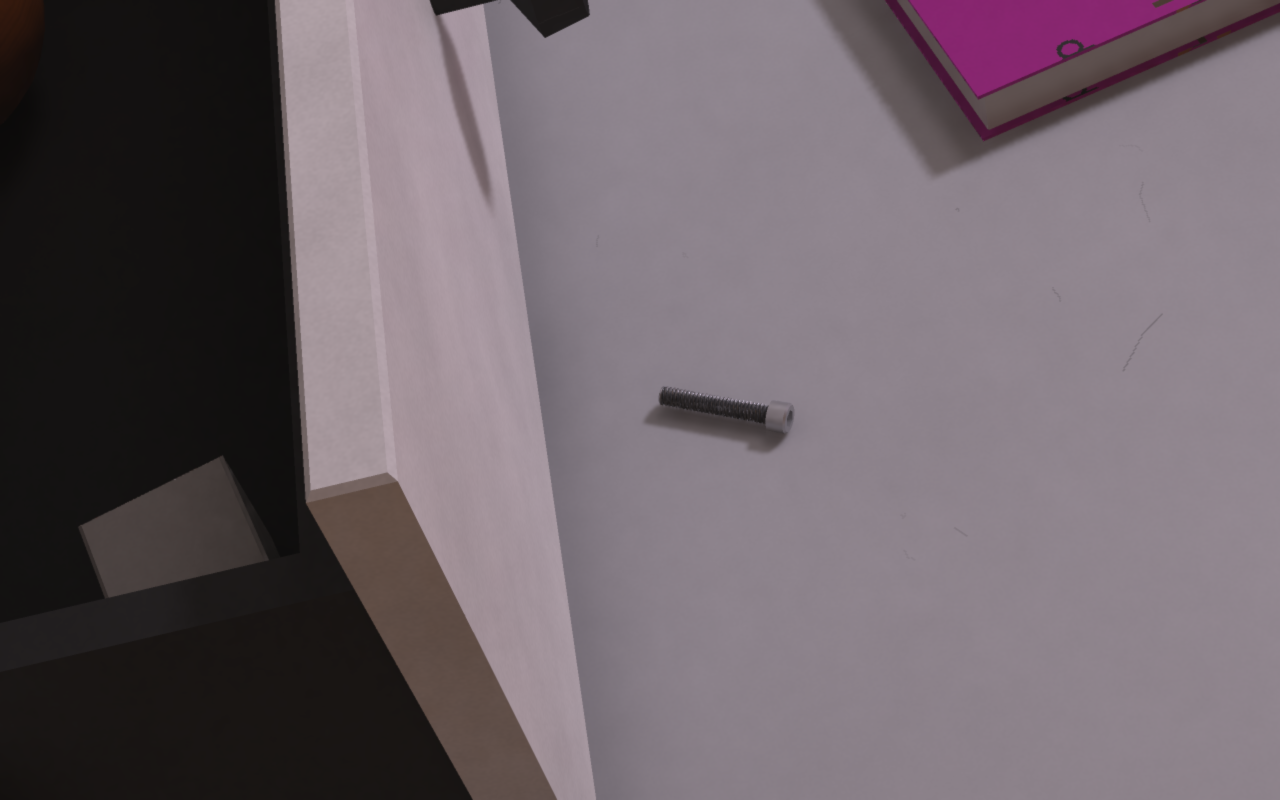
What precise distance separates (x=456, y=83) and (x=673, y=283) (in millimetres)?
71

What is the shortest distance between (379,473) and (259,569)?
35 mm

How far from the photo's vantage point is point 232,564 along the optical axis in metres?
0.417

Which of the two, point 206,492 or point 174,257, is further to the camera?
point 174,257

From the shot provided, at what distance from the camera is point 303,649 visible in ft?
1.069

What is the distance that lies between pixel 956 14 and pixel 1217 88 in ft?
0.187

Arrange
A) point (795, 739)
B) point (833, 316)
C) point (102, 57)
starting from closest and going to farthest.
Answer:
point (795, 739) < point (833, 316) < point (102, 57)

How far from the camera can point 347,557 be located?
307mm

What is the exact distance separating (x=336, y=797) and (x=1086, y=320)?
189 millimetres

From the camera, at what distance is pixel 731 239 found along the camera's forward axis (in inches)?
19.64

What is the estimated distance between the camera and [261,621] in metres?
0.319

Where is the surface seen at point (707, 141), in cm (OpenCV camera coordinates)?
(1.5, -5.7, 51.7)

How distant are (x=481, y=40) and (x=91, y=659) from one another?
227mm

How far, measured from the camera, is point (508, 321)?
1.457 feet

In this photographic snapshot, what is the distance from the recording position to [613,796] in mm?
426

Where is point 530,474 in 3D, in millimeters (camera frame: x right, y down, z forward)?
(-20, 13, 424)

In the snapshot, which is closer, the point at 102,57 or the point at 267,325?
the point at 267,325

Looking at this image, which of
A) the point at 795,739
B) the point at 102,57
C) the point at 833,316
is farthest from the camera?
the point at 102,57

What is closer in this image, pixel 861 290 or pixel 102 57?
pixel 861 290

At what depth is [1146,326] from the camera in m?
0.464

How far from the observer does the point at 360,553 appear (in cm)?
30.7

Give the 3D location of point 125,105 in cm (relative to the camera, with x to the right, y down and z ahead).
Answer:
(-11.7, -6.7, 53.7)

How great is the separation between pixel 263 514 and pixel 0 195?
0.390ft
